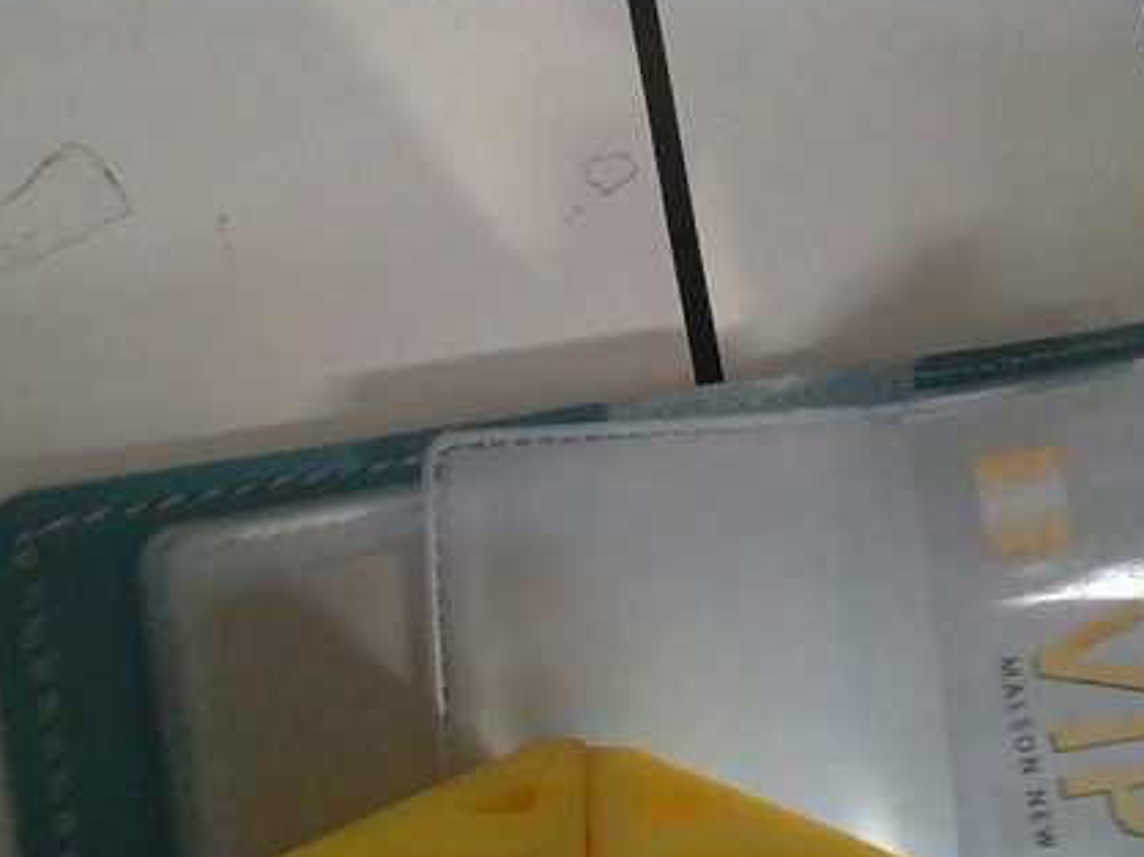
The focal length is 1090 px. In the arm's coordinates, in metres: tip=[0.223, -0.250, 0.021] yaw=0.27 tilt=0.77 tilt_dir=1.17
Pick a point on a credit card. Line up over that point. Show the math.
Credit card: pixel (1112, 653)
Where the gripper would land: (503, 774)
Offset right in the image: about 0.060 m
Offset up in the image: about 0.011 m
Image right, in the arm's axes = (cos(yaw), sin(yaw)) = (cos(0.27), sin(0.27)) = (0.964, 0.267)
Image up, in the arm's axes = (-sin(yaw), cos(yaw)) = (-0.267, 0.964)
Move = offset right * image right + offset up * image up = 0.060 * (0.964, 0.267) + 0.011 * (-0.267, 0.964) = (0.055, 0.027) m
New position = tip + move = (0.223, -0.250) + (0.055, 0.027) = (0.278, -0.223) m
Distance to move = sqrt(0.055^2 + 0.027^2) = 0.061 m
Lined up before the move (within 0.02 m)? 0.061 >= 0.02, so no
